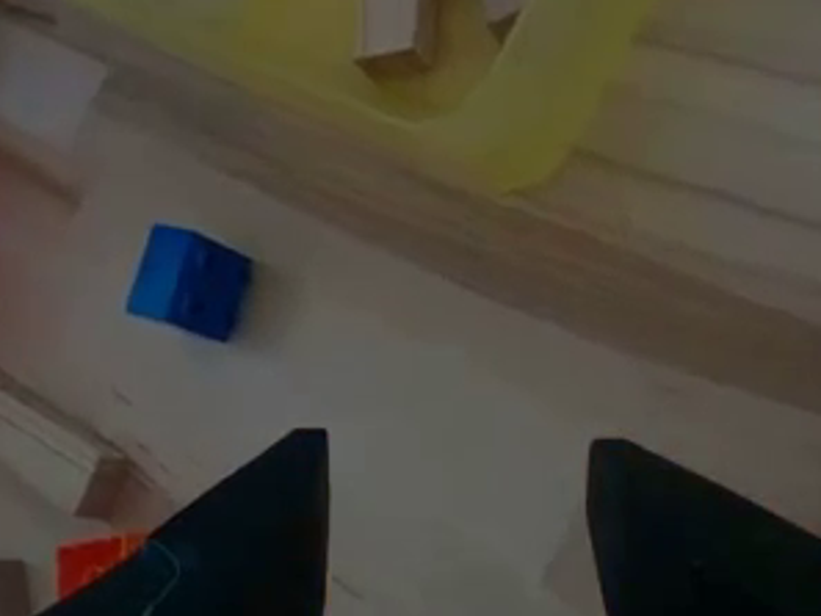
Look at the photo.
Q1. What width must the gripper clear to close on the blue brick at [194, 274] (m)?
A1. Around 0.037 m across.

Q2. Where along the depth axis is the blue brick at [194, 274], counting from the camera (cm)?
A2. Maybe 29.6 cm.

